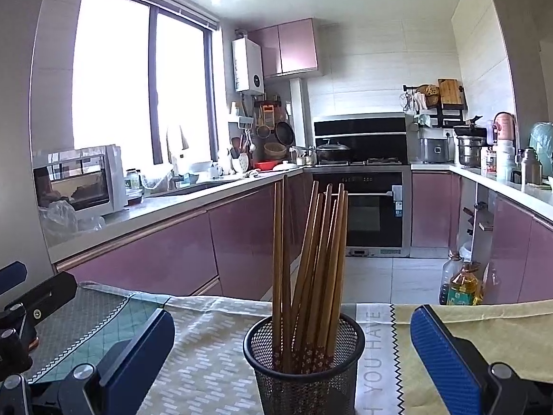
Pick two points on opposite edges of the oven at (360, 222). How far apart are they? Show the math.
Actual size ≈ 78.4 cm
Edge pixels: (360, 165), (360, 255)
Size in the image = 255 − 165 = 90 px
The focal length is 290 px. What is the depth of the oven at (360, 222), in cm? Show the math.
Depth = focal length × actual size ÷ size in the image = 290 × 78.4 ÷ 90 = 252.6 cm
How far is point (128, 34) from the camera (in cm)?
134.8
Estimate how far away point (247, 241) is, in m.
1.605
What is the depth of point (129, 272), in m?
0.811
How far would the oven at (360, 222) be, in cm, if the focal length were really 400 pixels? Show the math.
Depth = focal length × actual size ÷ size in the image = 400 × 78.4 ÷ 90 = 348.4 cm
